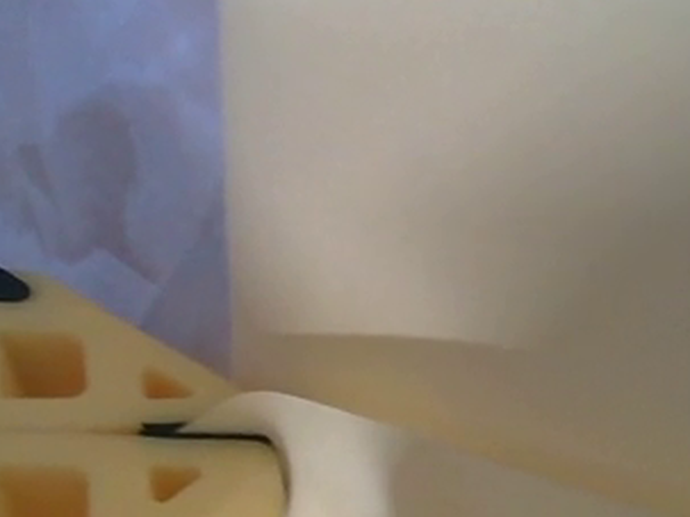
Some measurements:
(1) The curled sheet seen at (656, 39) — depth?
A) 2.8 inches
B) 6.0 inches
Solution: A
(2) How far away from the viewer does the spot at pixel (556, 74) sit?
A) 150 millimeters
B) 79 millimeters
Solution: B
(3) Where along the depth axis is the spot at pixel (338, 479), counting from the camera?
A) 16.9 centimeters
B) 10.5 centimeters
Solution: B
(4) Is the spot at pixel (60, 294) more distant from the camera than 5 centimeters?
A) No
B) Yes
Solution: B
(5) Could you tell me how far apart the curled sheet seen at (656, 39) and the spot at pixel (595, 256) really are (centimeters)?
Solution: 1.9 centimeters
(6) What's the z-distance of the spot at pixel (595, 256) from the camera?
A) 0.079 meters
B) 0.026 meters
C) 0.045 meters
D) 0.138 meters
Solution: A
